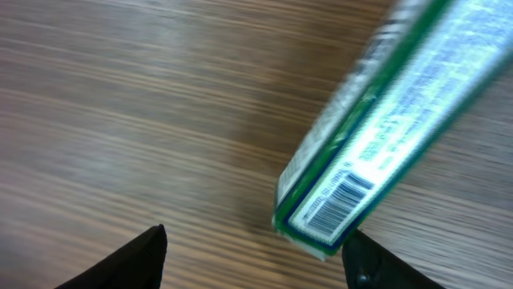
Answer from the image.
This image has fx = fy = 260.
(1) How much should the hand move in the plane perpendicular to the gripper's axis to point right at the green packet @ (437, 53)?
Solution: Right: 4.2 centimetres, then up: 6.5 centimetres
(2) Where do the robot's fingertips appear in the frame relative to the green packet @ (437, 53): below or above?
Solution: Below
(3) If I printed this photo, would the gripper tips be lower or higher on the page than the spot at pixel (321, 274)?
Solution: Higher
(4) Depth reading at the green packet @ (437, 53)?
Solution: 5.9 centimetres
